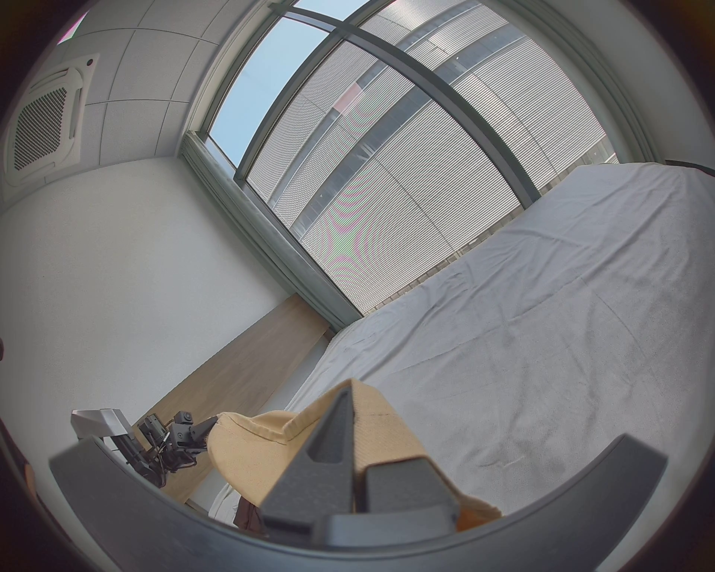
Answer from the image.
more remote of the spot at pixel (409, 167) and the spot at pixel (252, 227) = spot at pixel (252, 227)
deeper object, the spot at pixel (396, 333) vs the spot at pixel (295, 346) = spot at pixel (295, 346)
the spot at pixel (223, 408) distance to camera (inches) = 29
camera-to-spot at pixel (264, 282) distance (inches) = 58
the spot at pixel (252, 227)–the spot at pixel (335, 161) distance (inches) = 32
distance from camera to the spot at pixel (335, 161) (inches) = 46
